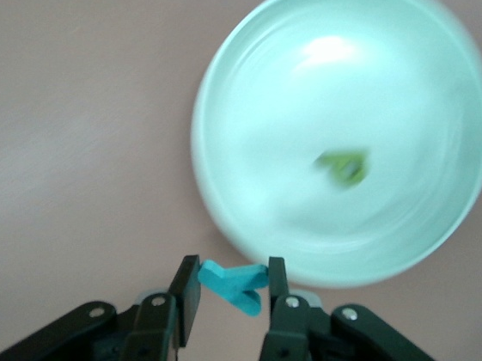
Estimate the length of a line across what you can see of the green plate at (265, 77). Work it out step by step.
Actual size ≈ 20.0 cm
Opposite edges: (213, 58), (475, 201)
Size in pixels = √((475 - 213)² + (201 - 58)²) = 298 px
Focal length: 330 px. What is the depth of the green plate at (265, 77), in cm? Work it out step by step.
Depth = focal length · actual size / size in pixels = 330 · 20.0 / 298 = 22.1 cm
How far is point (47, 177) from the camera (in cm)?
22.2
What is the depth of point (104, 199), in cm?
22.7
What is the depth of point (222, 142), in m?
0.216
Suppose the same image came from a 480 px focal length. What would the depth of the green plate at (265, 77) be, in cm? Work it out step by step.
Depth = focal length · actual size / size in pixels = 480 · 20.0 / 298 = 32.2 cm
